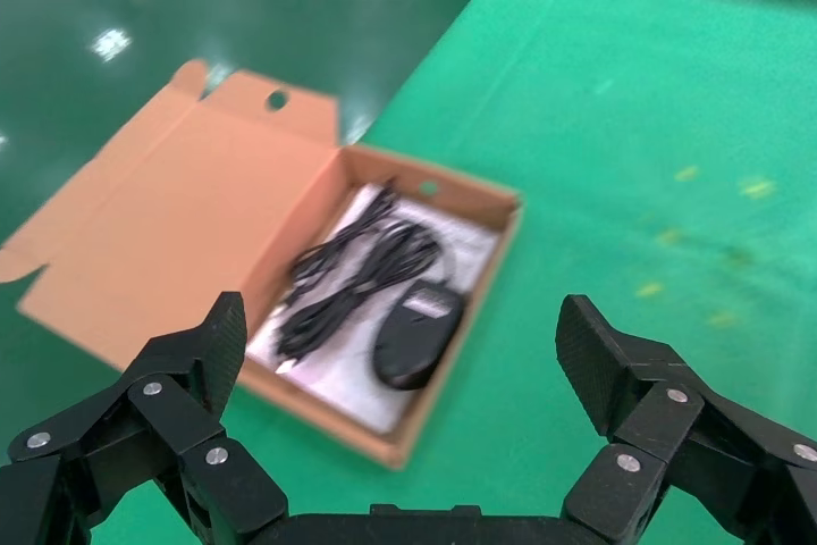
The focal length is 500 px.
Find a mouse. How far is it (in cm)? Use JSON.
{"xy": [421, 323], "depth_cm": 39.5}
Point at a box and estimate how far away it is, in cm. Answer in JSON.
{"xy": [215, 187], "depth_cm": 47.5}
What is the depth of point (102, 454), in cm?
9.6
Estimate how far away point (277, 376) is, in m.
0.406
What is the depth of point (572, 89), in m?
0.506
